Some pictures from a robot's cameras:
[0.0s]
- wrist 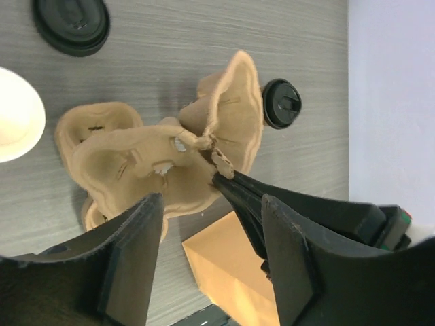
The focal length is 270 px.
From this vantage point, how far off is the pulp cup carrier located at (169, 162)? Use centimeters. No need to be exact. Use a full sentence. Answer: The pulp cup carrier located at (169, 162) sits about 25 centimeters away.
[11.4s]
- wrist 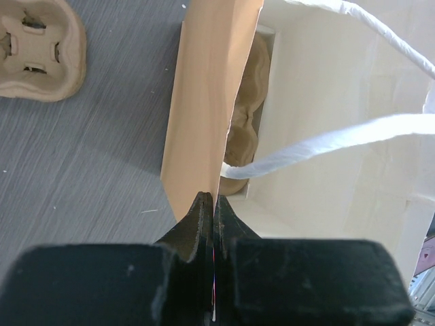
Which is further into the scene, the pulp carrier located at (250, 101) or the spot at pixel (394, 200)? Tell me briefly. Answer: The pulp carrier located at (250, 101).
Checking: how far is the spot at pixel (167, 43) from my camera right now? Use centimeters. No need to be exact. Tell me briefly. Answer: Somewhere near 34 centimeters.
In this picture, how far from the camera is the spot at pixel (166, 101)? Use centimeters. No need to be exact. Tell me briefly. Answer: It's roughly 36 centimeters from the lens.
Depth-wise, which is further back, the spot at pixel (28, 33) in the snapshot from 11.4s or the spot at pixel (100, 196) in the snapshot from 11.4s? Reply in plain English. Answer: Looks like the spot at pixel (100, 196) in the snapshot from 11.4s.
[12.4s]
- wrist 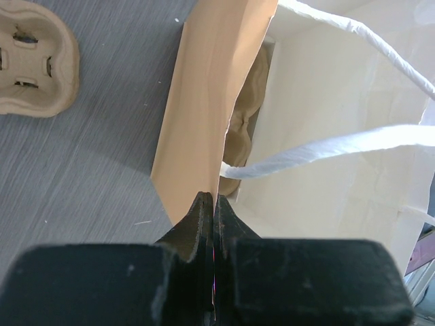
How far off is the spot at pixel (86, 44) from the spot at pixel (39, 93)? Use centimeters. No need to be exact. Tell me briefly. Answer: 8 centimeters or so.
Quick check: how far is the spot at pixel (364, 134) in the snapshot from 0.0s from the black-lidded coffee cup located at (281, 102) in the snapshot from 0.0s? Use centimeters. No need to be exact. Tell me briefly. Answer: Straight line: 44 centimeters.
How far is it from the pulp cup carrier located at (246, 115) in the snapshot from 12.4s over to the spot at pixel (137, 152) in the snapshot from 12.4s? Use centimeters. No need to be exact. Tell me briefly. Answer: Looks like 16 centimeters.
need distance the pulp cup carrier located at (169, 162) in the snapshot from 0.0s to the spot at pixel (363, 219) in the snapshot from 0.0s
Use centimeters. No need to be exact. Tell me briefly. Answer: 17 centimeters
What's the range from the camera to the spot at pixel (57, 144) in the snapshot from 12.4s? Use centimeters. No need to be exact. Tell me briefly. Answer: Its depth is about 33 centimeters.
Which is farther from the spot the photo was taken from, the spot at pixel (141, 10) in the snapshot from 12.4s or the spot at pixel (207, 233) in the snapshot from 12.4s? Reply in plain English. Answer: The spot at pixel (141, 10) in the snapshot from 12.4s, I'd say.
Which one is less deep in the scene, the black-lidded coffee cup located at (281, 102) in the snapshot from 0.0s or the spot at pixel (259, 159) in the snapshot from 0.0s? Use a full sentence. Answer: That would be the black-lidded coffee cup located at (281, 102) in the snapshot from 0.0s.
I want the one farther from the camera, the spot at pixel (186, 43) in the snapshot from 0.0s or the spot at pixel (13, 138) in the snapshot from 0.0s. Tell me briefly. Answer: Farther: the spot at pixel (186, 43) in the snapshot from 0.0s
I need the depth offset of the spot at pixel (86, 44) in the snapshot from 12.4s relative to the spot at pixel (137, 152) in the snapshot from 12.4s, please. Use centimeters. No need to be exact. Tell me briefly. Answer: Just about -5 centimeters.
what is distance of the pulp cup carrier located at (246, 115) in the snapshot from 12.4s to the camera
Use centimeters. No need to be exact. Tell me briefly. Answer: Maybe 35 centimeters.
